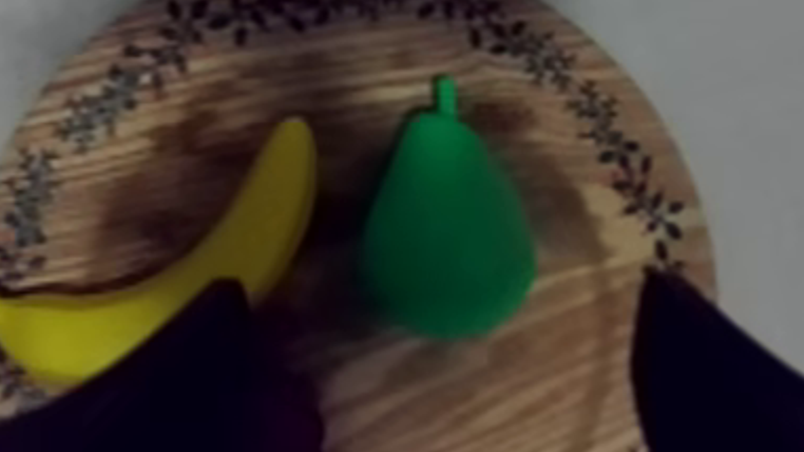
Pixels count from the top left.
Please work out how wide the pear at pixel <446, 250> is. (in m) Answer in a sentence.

My estimate is 0.059m.

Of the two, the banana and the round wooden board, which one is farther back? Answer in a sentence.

My answer is the round wooden board.

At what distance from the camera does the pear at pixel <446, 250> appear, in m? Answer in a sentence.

I'd estimate 0.271m.

